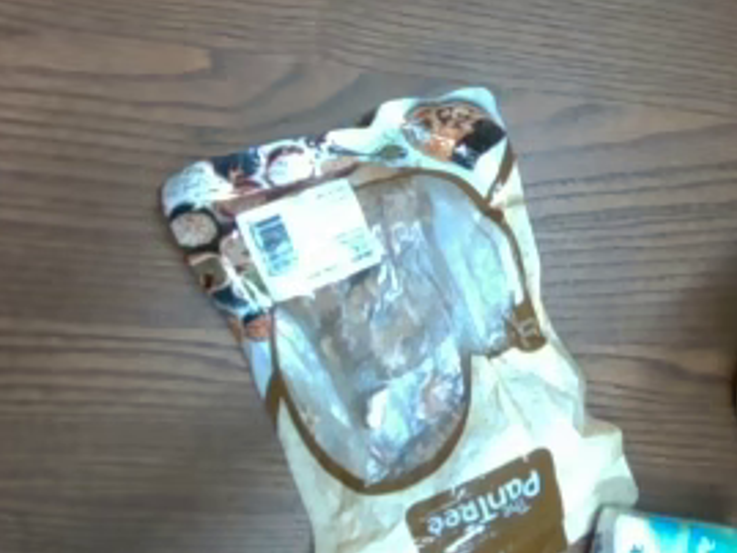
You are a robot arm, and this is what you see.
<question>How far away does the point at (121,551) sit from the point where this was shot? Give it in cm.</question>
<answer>38.6</answer>
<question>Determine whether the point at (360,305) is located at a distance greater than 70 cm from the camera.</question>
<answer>no</answer>
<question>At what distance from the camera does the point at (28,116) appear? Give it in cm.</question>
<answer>39.2</answer>
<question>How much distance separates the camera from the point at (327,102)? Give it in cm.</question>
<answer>41.1</answer>
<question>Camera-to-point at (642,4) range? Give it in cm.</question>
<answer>43.7</answer>
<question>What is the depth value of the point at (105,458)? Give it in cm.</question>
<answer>38.7</answer>
